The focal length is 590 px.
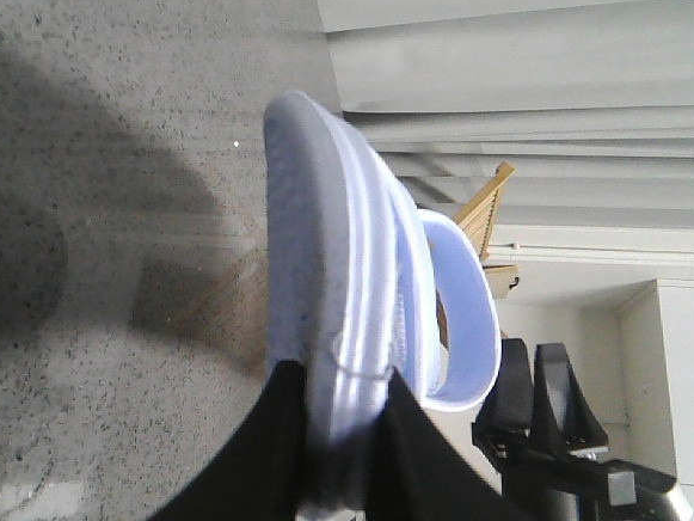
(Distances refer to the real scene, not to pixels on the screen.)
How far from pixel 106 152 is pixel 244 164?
195 mm

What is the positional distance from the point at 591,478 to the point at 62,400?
0.319 m

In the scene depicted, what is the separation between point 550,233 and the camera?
136.9cm

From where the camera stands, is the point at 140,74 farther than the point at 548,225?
No

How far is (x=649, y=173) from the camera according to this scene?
42.95 inches

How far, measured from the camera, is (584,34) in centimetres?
75.4

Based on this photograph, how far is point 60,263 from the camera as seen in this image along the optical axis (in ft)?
0.780

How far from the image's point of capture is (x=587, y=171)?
3.602 feet

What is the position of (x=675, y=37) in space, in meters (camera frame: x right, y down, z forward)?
(0.413, -0.281, 0.745)

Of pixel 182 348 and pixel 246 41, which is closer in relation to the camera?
pixel 182 348

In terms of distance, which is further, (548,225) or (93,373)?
(548,225)

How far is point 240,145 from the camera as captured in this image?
17.68 inches

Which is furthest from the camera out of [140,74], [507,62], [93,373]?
[507,62]

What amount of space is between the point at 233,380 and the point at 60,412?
0.731 ft

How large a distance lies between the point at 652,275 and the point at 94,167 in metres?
1.616

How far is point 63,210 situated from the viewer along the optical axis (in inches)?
9.39

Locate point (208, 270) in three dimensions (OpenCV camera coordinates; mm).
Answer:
(-94, 7, 397)

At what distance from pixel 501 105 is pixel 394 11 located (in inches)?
10.70

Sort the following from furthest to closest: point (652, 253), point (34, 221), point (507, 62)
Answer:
point (652, 253), point (507, 62), point (34, 221)

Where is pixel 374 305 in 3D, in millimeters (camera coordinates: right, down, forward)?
(5, 7, 98)

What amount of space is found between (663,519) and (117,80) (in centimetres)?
42.8

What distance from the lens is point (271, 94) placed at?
526mm

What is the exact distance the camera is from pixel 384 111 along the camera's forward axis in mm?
948
